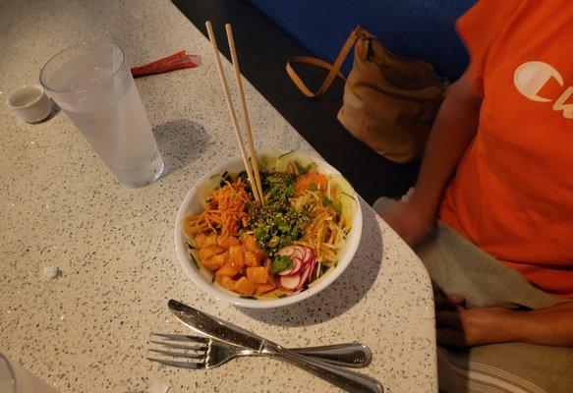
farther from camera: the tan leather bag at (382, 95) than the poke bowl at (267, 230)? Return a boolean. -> True
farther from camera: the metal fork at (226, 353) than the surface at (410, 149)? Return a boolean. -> False
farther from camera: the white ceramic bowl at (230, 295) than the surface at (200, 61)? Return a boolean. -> False
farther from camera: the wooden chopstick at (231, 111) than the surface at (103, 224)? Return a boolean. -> False
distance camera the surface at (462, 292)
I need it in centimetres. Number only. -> 69.3
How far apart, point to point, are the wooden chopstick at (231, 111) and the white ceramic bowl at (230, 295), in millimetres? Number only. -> 159
